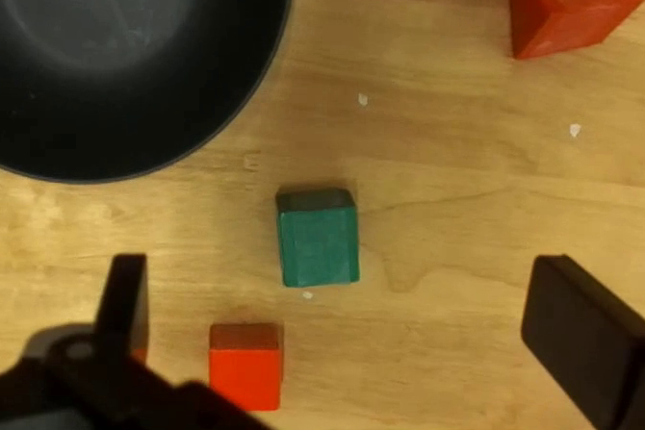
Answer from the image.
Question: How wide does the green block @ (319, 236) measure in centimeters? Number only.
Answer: 3.7

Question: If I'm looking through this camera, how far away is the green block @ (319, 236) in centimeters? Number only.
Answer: 33.7

